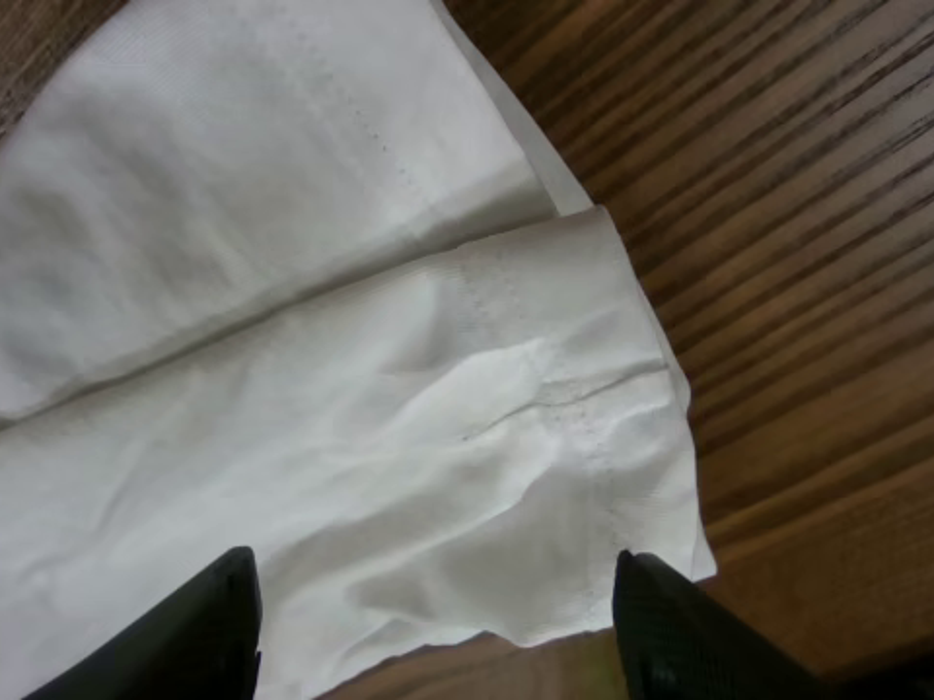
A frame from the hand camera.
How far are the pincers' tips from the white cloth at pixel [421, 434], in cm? About 5.9 centimeters.
